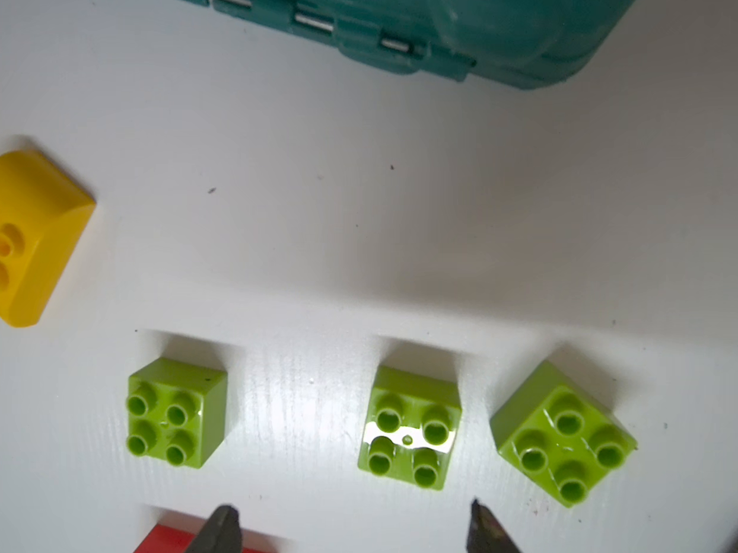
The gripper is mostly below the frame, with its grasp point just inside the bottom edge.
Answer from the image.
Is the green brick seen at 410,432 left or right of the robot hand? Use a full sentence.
Relative to my fingers, the green brick seen at 410,432 is on my right.
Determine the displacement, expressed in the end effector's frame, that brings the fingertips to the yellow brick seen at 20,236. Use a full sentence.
The TCP reaches the yellow brick seen at 20,236 after a tool-frame translation of 123 mm to the left, 44 mm up and 77 mm forward.
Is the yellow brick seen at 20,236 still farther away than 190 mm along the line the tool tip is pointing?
No.
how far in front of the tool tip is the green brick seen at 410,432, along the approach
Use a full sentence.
Moving straight along its axis, the tool tip reaches the level of the green brick seen at 410,432 after 44 mm.
